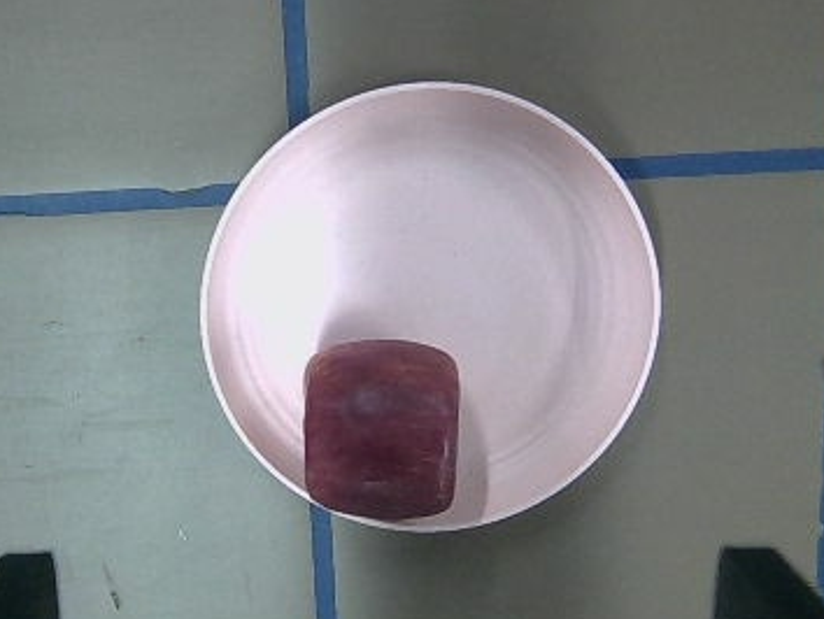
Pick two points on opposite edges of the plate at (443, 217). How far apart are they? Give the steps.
True size ≈ 19.6 cm
Edge pixels: (272, 148), (588, 464)
Size in pixels = √((588 - 272)² + (464 - 148)²) = 447 px
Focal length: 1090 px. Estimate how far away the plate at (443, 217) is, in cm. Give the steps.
Distance from the camera = focal length · true size / size in pixels = 1090 · 19.6 / 447 = 47.8 cm
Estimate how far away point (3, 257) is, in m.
0.492
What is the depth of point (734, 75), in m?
0.469
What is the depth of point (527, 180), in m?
0.471
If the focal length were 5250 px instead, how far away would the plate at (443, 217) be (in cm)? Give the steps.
Distance from the camera = focal length · true size / size in pixels = 5250 · 19.6 / 447 = 230.2 cm
